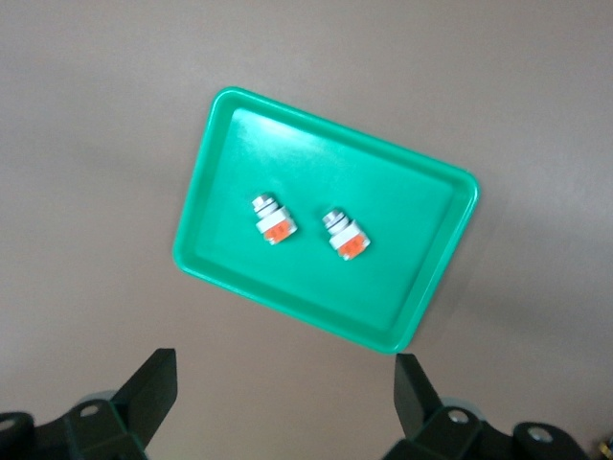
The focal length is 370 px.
Operator: Work out where to send the fingers, relative to themselves, to reach the green tray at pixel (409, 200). A rough figure will do. Reply in plain English.
Robot: 5 inches right, 3 inches up and 12 inches forward to reach the green tray.
